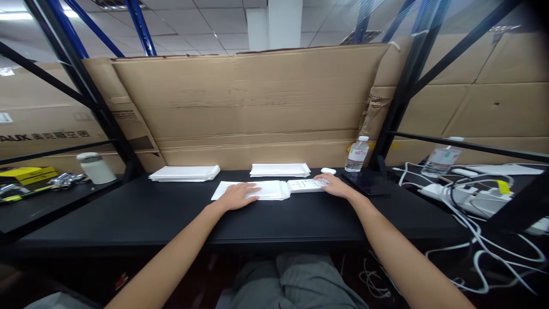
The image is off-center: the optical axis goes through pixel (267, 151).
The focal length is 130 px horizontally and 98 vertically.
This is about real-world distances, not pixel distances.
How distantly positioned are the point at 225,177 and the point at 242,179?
0.272 ft

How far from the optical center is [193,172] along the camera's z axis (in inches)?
22.44

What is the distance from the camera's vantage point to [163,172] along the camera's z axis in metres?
0.574

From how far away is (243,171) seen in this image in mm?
658

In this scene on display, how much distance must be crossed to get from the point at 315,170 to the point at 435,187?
0.385 metres

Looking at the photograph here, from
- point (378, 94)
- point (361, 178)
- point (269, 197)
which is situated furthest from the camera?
point (361, 178)

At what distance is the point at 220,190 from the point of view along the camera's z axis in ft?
1.522

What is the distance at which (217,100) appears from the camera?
1.716 ft

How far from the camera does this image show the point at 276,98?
523 mm

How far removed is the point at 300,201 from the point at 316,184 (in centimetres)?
9.8

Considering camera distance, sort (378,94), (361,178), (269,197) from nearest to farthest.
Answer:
(269,197)
(378,94)
(361,178)

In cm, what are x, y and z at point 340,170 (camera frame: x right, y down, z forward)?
(34.4, 11.6, 62.0)

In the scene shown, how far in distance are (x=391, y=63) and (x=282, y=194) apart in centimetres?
69.3

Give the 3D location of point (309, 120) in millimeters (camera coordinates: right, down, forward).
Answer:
(182, -175, 568)

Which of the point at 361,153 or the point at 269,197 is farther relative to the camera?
the point at 361,153

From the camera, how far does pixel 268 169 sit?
1.894 ft

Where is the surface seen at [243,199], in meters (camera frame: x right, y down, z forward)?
(-0.071, 0.187, 0.387)

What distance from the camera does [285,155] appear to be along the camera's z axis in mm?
635

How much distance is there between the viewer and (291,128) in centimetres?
58.1

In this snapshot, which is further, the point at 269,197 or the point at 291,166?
the point at 291,166

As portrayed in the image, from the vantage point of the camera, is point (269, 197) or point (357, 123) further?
point (357, 123)

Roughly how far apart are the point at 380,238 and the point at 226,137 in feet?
2.025

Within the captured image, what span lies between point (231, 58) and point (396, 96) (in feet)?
2.033
